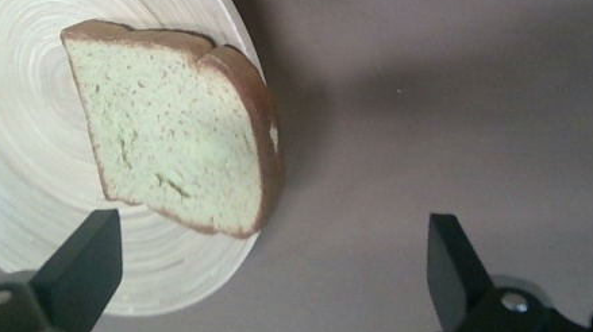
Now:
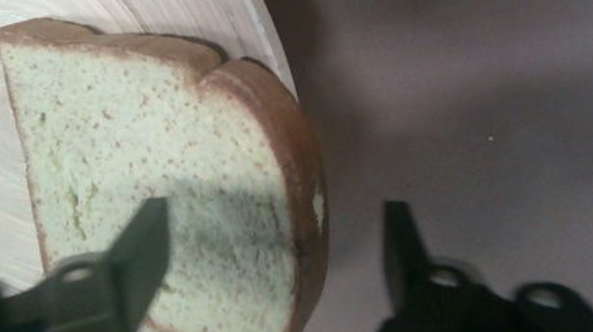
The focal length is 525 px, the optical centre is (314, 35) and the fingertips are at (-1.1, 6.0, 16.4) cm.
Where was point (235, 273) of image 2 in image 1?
[227, 179]
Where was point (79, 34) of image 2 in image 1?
[118, 31]
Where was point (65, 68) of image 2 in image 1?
[111, 55]
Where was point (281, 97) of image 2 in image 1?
[247, 69]
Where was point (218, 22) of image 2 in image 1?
[208, 21]
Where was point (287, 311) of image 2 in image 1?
[258, 199]
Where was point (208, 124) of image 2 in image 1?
[204, 88]
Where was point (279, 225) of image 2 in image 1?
[250, 146]
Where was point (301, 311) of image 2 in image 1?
[267, 199]
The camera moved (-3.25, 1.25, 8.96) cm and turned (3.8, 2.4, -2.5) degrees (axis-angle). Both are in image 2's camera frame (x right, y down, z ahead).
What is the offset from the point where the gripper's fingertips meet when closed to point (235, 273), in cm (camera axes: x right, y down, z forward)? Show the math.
Same point in image 1: (227, 179)
Lens distortion: small
With the camera's turn undone = (227, 179) rotated by (-3.8, -2.4, 2.5) degrees = (195, 214)
Disparity in y = 214 - 273 = -59 px
Pixels from centre = 214 - 35 = 179 px
Depth = (focal length · move down - pixels from centre · move ahead) / disparity = (525 · 1.25 - 179 · 8.96) / (-59) = (656.25 - 1603.84) / (-59) = -947.59 / (-59) = 16.1 cm
Right of the camera = (x - centre x) · depth / focal length = (235 - 314) · 16.1 / 525 = -2.4 cm
Down from the camera = (y - centre y) · depth / focal length = (273 - 35) · 16.1 / 525 = 7.3 cm
Offset = (right, down, depth) - fingertips = (-2.4, 7.3, 16.1) - (-1.1, 6.0, 16.4) = (-1.3, 1.3, -0.3) cm
If I closed now, would that point be between the fingertips? maybe
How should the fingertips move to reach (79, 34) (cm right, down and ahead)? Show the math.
Same point in image 1: (118, 31)
Lens distortion: small
With the camera's turn undone = (118, 31) rotated by (-3.8, -2.4, 2.5) degrees = (92, 57)
Disparity in y = 57 - 34 = 23 px
Pixels from centre = 57 - 35 = 22 px
Depth = (focal length · move down - pixels from centre · move ahead) / disparity = (525 · 1.25 - 22 · 8.96) / 23 = (656.25 - 197.12) / 23 = 459.13 / 23 = 20.0 cm
Right of the camera = (x - centre x) · depth / focal length = (79 - 314) · 20.0 / 525 = -9.0 cm
Down from the camera = (y - centre y) · depth / focal length = (34 - 35) · 20.0 / 525 = 0.0 cm
Offset = (right, down, depth) - fingertips = (-9.0, 0.0, 20.0) - (-1.1, 6.0, 16.4) = (-7.9, -6.0, 3.6) cm
If I closed now, would that point be between the fingertips? no
